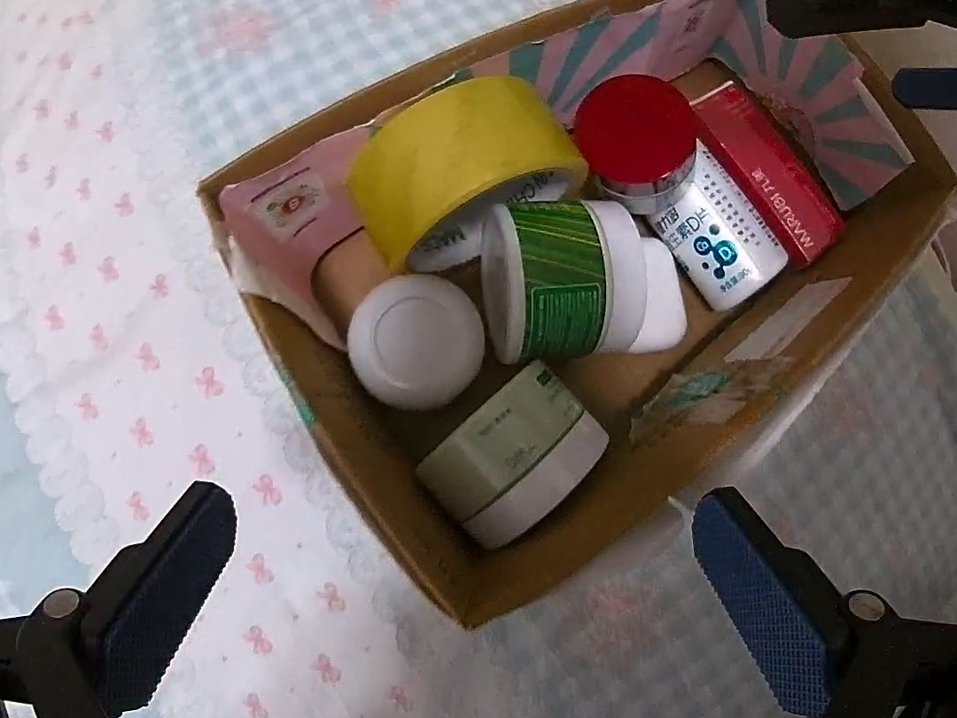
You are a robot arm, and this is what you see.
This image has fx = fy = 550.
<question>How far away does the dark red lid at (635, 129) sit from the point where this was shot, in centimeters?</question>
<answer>20.4</answer>
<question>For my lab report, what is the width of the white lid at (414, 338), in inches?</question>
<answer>2.0</answer>
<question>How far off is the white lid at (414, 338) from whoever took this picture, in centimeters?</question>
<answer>20.1</answer>
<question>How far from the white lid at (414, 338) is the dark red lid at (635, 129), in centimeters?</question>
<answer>12.3</answer>
